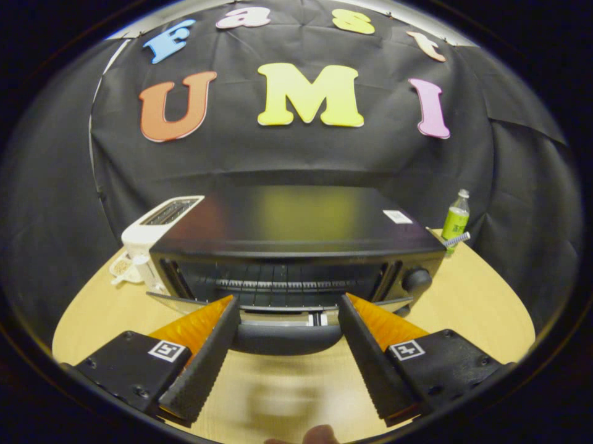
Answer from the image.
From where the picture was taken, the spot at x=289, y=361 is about 19.7 cm away.
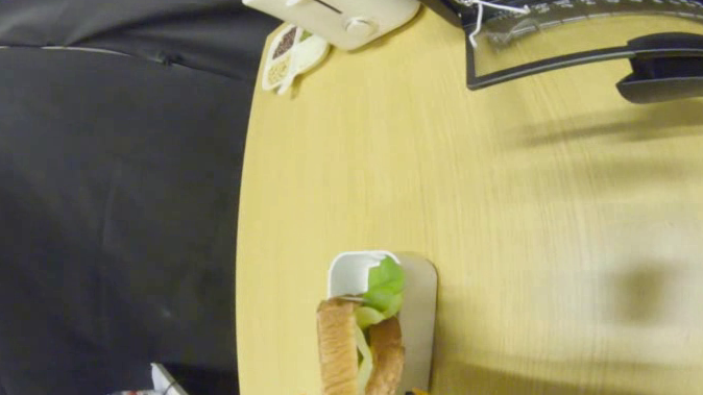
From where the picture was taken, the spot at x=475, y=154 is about 23.5 cm away.
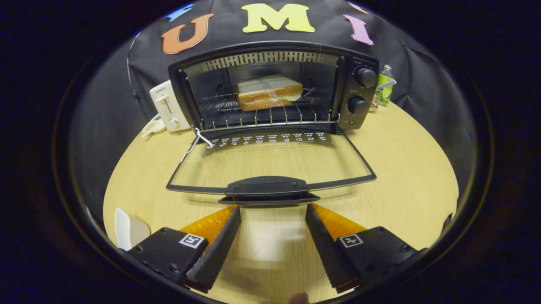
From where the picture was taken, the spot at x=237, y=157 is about 20.4 cm away.
